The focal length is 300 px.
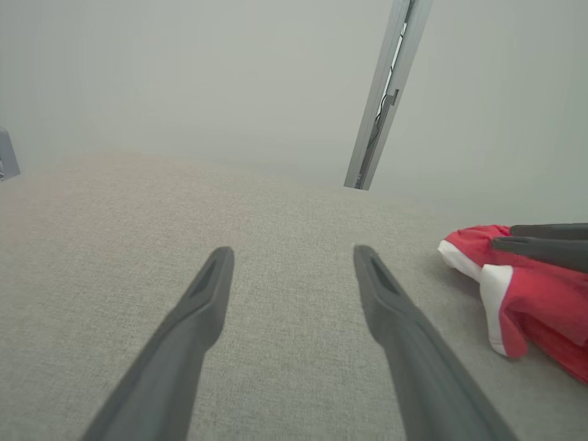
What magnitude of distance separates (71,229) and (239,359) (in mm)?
201

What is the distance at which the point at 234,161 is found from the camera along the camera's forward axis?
0.764 meters

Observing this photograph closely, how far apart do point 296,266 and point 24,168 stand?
970mm

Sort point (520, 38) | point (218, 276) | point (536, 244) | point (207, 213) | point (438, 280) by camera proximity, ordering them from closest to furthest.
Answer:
point (218, 276) < point (536, 244) < point (438, 280) < point (207, 213) < point (520, 38)

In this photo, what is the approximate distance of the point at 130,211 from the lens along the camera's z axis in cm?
30.6

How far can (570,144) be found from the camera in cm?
66.5

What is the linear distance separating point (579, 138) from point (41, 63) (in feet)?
4.095

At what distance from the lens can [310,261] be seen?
27.6 cm

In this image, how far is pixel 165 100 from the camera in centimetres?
71.0

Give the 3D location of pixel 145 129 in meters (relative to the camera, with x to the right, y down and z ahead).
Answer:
(-0.365, -0.223, 0.748)

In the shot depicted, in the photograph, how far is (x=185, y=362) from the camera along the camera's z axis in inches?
2.63

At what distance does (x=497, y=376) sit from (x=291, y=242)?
19.6 centimetres

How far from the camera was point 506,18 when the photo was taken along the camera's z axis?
578 mm

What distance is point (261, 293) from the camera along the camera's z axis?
0.234 metres

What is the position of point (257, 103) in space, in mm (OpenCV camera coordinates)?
(-83, -265, 694)

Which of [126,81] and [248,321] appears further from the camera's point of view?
[126,81]

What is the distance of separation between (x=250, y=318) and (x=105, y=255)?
13.4 cm

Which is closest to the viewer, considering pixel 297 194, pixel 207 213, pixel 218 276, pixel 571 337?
pixel 218 276

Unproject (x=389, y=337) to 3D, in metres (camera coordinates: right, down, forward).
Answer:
(0.024, 0.029, 0.074)

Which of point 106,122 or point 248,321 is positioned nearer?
point 248,321

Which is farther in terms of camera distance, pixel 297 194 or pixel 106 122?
pixel 106 122

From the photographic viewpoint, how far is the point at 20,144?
80.7 centimetres

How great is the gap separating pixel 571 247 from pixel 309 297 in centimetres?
18.9
